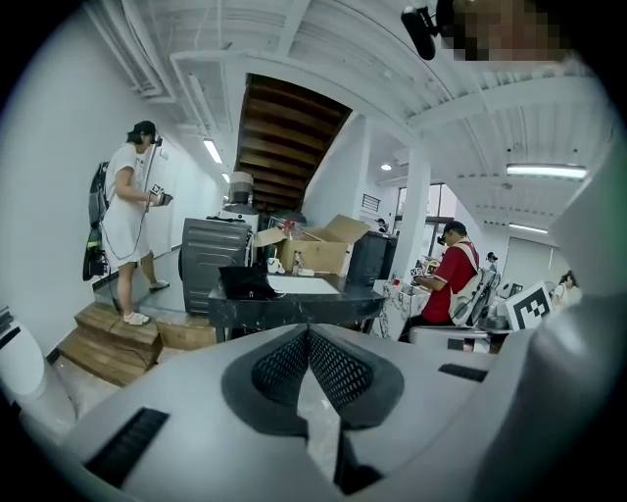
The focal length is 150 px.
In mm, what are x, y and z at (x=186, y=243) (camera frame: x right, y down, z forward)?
(-964, -57, 936)

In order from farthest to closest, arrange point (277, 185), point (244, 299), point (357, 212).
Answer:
point (277, 185) > point (357, 212) > point (244, 299)

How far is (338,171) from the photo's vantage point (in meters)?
1.843

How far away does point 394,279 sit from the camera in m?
1.525

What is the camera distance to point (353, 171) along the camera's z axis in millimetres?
1546

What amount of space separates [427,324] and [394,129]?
213.9 cm

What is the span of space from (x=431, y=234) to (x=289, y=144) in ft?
20.136

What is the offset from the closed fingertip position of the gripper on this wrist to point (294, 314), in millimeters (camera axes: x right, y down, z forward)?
(-95, 254, 574)

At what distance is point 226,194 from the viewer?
551.8 centimetres

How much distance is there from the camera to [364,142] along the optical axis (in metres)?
1.390

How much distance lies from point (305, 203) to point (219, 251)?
2246 millimetres

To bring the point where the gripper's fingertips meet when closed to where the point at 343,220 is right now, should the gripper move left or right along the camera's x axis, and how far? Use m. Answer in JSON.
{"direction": "right", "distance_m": 0.333}

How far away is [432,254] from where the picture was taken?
16.279ft

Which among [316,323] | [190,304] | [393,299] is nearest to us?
[316,323]

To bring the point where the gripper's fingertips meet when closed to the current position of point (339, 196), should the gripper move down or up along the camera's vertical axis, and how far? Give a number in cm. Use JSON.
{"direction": "up", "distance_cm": 73.6}

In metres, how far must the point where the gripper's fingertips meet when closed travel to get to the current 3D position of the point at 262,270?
0.992

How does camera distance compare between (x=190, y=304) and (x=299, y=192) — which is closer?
(x=190, y=304)

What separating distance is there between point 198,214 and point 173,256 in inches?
67.08

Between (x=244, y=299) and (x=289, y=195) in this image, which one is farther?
(x=289, y=195)

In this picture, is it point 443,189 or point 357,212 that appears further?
point 443,189

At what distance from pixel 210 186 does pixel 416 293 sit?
5.591 meters

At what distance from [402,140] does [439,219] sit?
4897 mm

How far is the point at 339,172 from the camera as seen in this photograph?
1.826 m

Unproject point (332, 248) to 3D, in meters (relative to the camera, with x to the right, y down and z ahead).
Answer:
(0.169, -0.021, 1.218)

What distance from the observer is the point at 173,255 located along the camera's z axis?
7.541ft

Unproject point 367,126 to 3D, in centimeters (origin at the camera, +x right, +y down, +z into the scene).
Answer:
(64.3, -143.8, 135.6)

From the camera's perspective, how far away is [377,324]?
58.32 inches
